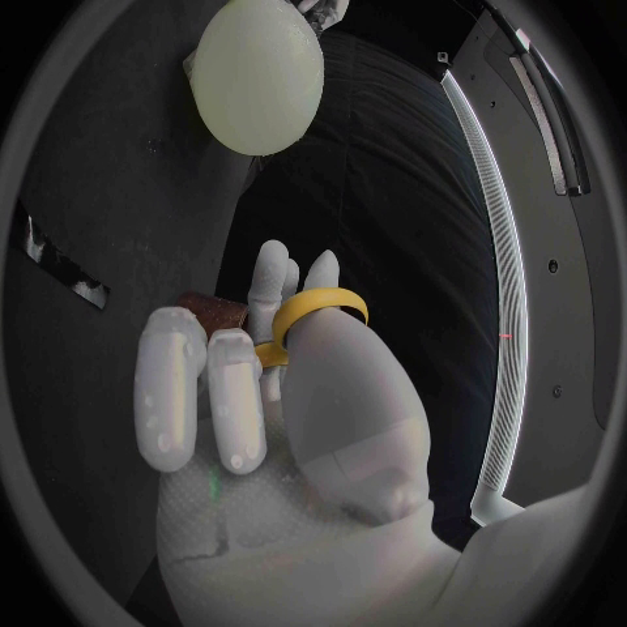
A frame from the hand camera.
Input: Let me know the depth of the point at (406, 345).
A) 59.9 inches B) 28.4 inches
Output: B)
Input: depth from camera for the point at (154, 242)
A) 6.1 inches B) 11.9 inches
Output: A)
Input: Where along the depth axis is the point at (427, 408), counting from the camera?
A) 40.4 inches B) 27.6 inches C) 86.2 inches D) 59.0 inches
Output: B)
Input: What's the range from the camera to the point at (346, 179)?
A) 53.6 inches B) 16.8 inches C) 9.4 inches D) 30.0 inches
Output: D)
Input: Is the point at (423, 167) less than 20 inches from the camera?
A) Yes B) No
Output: B)
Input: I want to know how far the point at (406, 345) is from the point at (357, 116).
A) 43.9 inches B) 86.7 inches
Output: A)
